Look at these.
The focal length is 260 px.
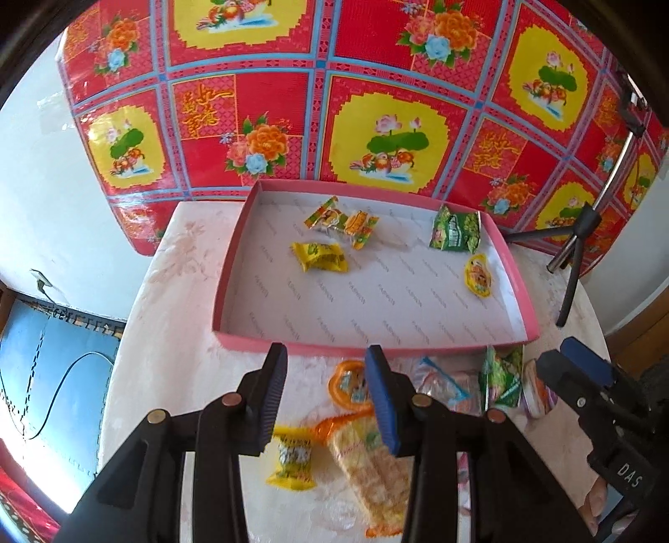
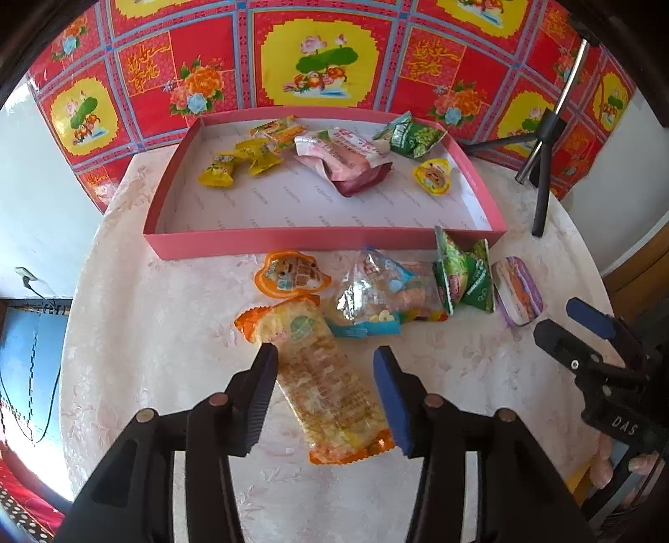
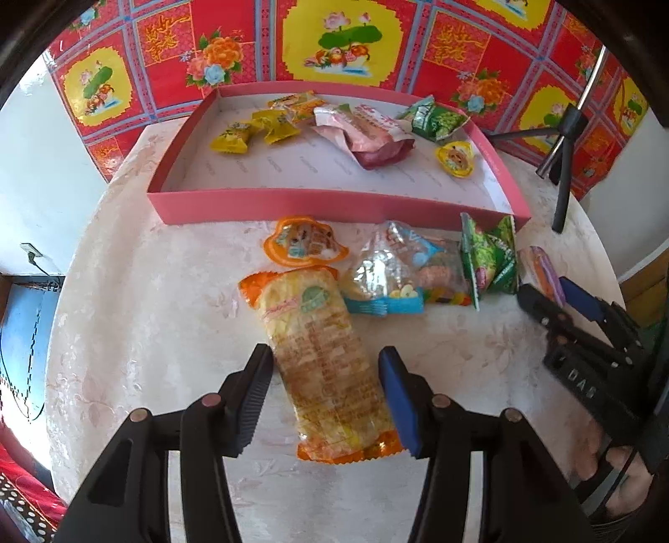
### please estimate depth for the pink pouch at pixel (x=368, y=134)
16.2 cm

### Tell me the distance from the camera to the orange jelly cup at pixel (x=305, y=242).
13.4 cm

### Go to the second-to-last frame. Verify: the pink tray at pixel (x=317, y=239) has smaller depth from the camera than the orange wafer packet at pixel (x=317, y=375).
No

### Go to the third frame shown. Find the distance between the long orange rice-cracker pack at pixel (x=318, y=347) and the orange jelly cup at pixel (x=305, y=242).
5.6 cm

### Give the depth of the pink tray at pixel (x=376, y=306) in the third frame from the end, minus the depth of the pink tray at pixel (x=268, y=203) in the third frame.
6.9 cm

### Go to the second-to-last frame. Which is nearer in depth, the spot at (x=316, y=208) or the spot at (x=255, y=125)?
The spot at (x=316, y=208)

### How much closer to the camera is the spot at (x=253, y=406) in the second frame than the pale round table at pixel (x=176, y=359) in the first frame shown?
8.7 cm

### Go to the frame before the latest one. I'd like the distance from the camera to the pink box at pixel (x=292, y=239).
16.1 cm

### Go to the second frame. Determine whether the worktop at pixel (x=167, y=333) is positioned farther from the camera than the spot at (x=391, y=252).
No

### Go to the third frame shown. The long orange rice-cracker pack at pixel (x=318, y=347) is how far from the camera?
10.8 cm

